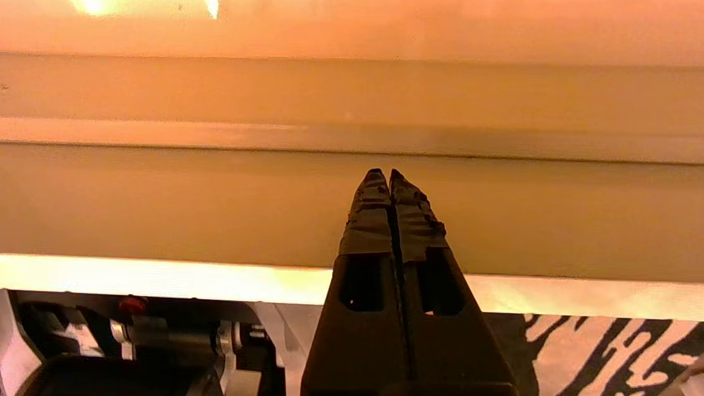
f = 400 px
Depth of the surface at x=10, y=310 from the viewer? 19.1 in.
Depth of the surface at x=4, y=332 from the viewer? 19.8 in.
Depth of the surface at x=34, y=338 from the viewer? 20.2 in.
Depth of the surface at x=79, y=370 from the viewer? 16.4 in.
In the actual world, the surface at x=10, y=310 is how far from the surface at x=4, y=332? 1.7 in.
